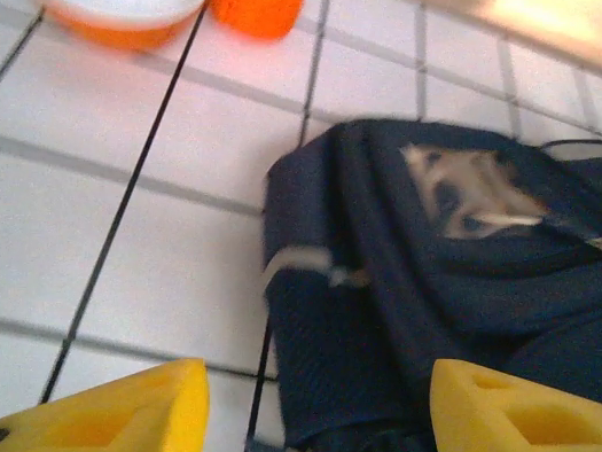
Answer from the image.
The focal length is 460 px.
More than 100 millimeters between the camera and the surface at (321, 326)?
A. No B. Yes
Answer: B
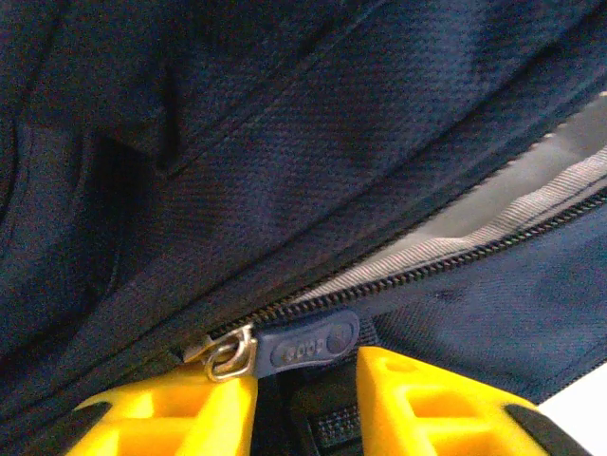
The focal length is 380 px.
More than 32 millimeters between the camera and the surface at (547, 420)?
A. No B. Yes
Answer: B
